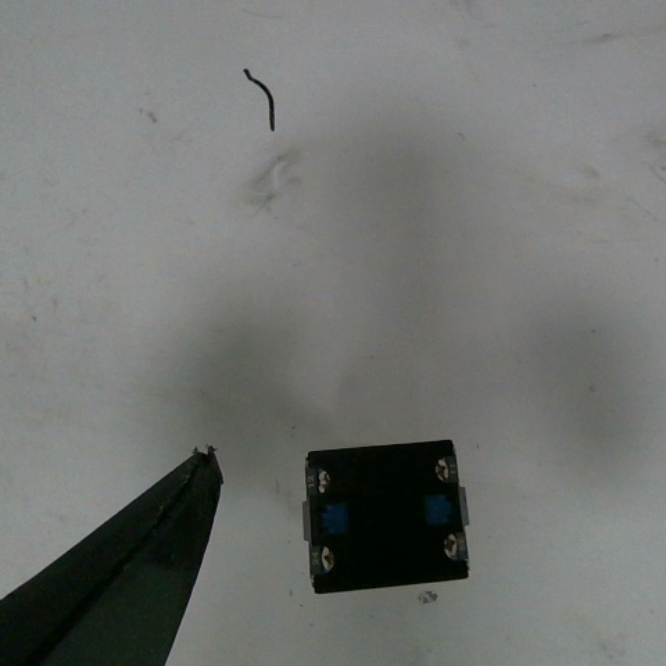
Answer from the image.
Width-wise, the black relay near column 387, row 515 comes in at 0.034m.
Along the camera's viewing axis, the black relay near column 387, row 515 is 0.116m out.
